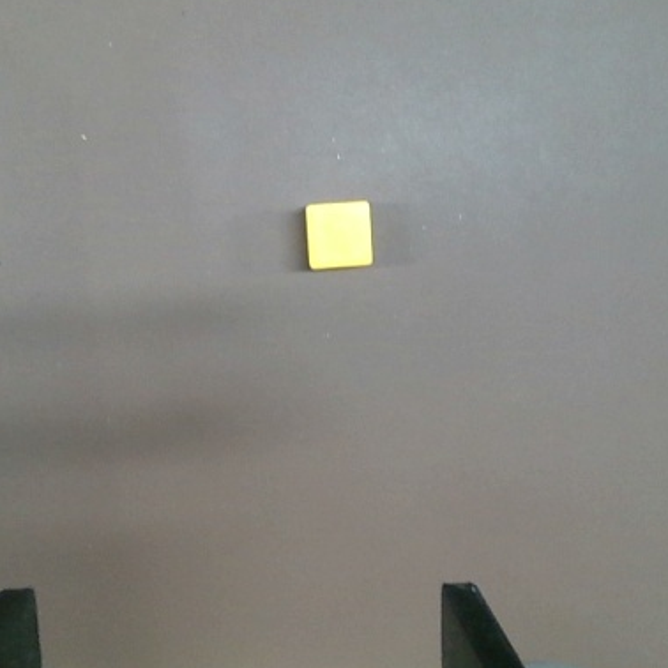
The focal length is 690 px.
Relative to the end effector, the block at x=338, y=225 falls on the right.
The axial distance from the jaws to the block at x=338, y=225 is 39.5 centimeters.
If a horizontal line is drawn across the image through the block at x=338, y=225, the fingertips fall below it.
